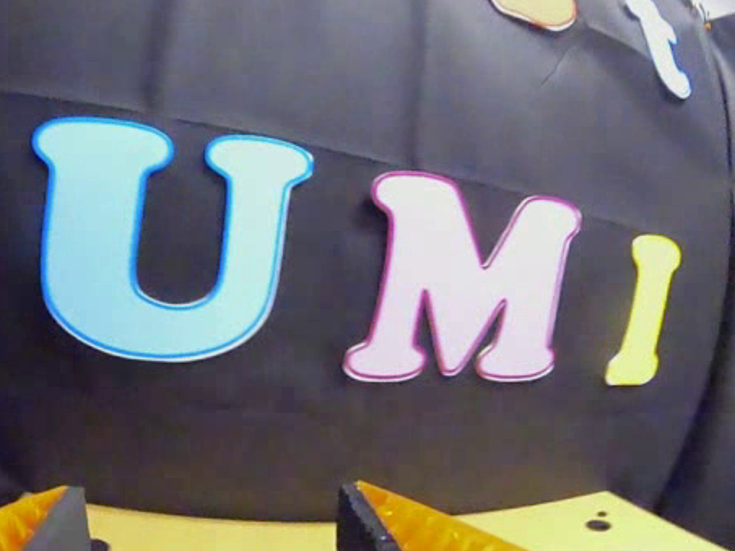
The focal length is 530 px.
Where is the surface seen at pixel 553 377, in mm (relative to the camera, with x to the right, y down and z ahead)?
(315, 187, 807)

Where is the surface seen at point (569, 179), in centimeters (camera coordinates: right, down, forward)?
(33.5, -16.5, 78.5)

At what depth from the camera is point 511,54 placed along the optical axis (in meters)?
0.739

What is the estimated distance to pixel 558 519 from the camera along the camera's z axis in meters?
0.844

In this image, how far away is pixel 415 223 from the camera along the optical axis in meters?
0.688

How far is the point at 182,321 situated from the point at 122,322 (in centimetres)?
7.4

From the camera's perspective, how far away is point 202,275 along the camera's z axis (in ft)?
1.943

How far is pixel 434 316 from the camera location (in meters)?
0.714

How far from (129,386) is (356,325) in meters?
0.310

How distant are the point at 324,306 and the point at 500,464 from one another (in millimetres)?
455

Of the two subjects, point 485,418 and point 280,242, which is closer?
point 280,242

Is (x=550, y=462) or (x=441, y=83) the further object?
(x=550, y=462)

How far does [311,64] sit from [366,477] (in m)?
0.669

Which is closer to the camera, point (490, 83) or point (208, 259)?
point (208, 259)

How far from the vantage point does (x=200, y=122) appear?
0.572 metres

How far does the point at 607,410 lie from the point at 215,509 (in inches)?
27.60

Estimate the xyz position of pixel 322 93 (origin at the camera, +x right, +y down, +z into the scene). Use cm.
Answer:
(-4.7, -26.2, 62.7)

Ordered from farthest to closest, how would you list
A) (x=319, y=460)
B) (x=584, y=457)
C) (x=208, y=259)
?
(x=584, y=457), (x=319, y=460), (x=208, y=259)

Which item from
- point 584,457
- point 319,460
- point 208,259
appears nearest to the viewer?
point 208,259

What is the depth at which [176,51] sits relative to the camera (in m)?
0.549

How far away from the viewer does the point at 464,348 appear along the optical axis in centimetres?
73.7

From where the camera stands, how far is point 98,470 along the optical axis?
0.630 metres

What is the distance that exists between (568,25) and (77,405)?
3.455ft
